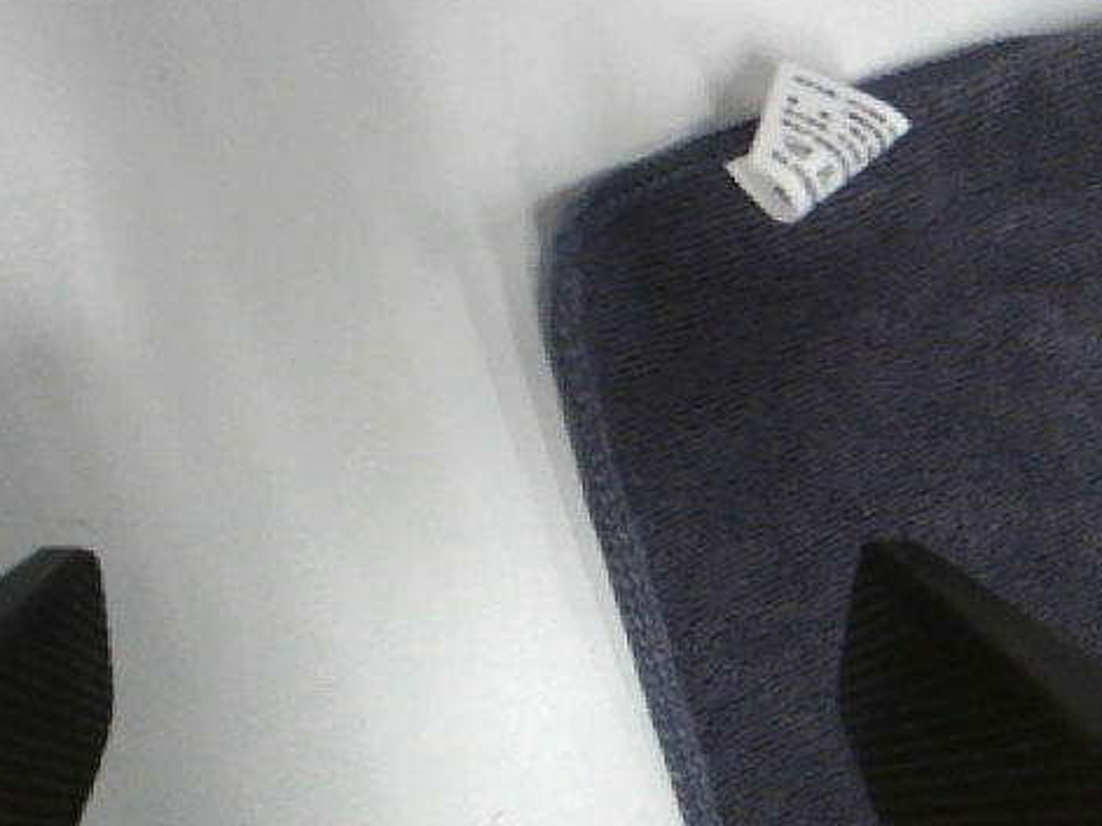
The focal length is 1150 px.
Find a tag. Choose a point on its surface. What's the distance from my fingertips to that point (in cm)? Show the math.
Where the fingertips would meet: pixel (476, 629), depth ≈ 12.1 cm
Tag: pixel (815, 139), depth ≈ 17.7 cm
Forward = object depth - fingertip depth = 17.7 - 12.1 = 5.6 cm
Right of the fingertips ≈ 5.2 cm
Down from the fingertips ≈ -6.0 cm
Distance = √(forward² + right² + down²) = √(5.6² + 5.2² + (-6.0)²) = 9.7 cm
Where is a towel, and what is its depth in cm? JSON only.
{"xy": [951, 473], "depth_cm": 20.0}
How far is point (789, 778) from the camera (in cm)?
19.9
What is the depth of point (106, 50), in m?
0.16
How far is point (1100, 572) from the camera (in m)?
0.21
